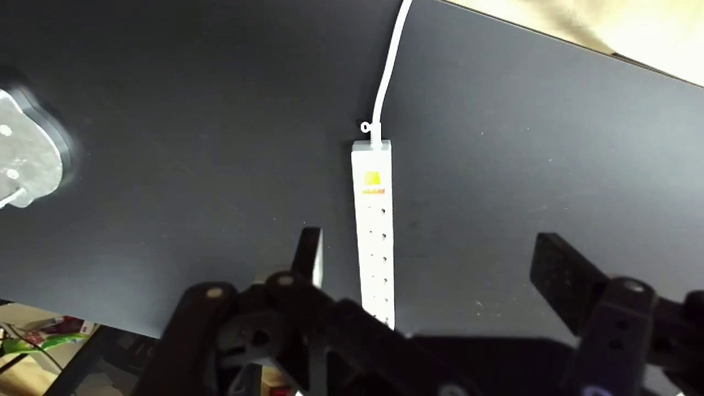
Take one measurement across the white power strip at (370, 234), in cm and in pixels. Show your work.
Real span ≈ 5.1 cm
Opposite edges: (357, 235), (393, 234)
Span in pixels = √((393 - 357)² + (235 - 234)²) = 36 px
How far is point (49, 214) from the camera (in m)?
0.65
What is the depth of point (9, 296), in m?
0.76
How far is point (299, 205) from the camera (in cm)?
59.7
